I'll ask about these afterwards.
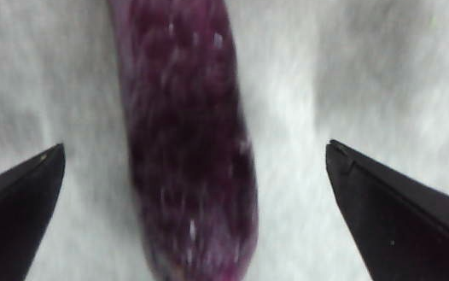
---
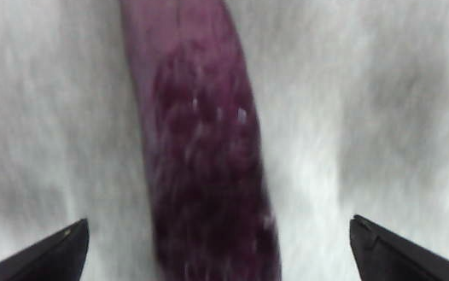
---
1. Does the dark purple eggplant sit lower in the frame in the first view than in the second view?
no
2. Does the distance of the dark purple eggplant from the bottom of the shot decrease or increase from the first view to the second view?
decrease
